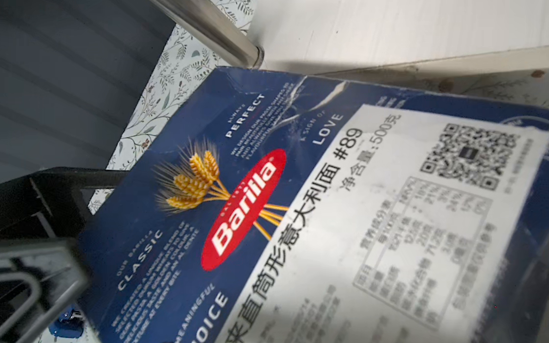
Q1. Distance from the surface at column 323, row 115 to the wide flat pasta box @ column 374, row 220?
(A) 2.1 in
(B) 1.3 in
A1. (A) 2.1 in

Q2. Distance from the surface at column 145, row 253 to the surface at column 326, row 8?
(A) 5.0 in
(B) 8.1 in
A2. (B) 8.1 in

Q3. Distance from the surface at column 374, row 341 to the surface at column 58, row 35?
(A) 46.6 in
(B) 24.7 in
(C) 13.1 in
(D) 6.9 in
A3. (B) 24.7 in

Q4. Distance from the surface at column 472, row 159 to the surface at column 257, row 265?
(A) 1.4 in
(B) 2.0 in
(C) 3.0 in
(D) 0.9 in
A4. (C) 3.0 in

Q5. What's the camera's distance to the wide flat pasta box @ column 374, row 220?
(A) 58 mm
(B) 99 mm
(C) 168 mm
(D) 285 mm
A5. (B) 99 mm

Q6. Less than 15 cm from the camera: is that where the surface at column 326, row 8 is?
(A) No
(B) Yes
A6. (A) No

